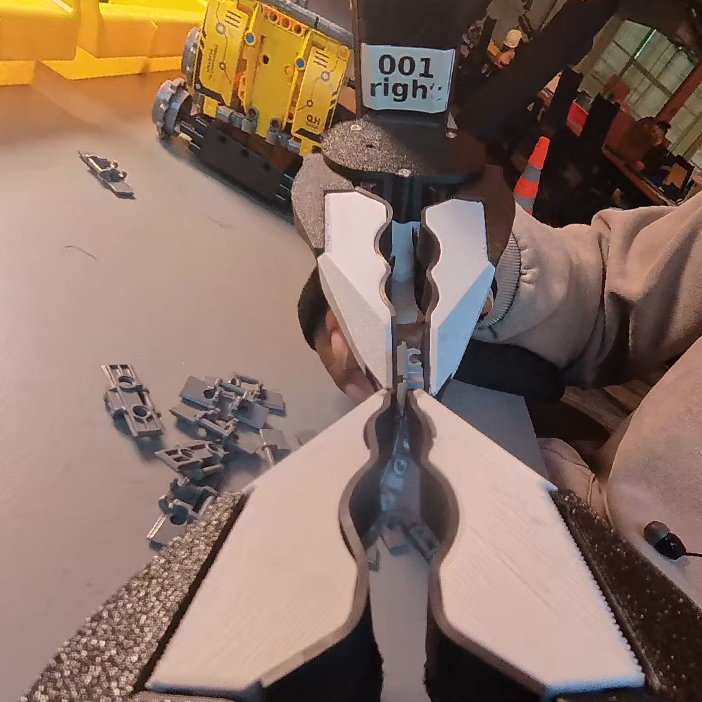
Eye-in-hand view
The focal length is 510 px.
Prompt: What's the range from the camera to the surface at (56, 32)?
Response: Roughly 35.6 centimeters

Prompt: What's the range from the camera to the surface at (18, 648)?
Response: Roughly 13.6 centimeters

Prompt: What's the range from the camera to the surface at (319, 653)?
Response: Roughly 6.1 centimeters

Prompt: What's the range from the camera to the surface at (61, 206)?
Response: Roughly 30.3 centimeters

